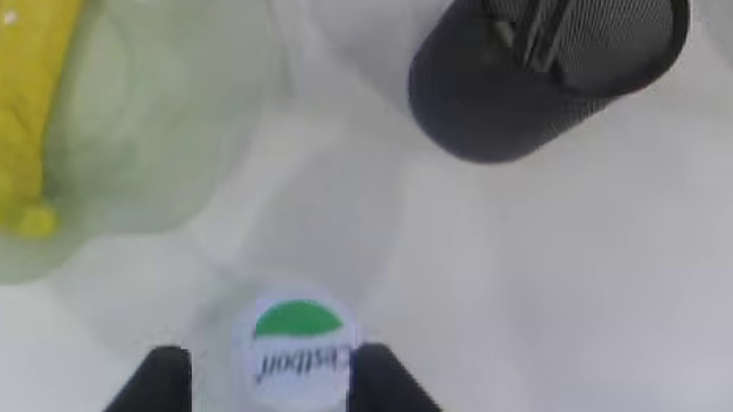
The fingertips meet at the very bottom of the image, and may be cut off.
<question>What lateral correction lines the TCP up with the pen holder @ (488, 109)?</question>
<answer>9.5 centimetres to the right.</answer>
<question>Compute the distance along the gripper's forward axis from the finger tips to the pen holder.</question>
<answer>Approx. 22.3 centimetres.</answer>
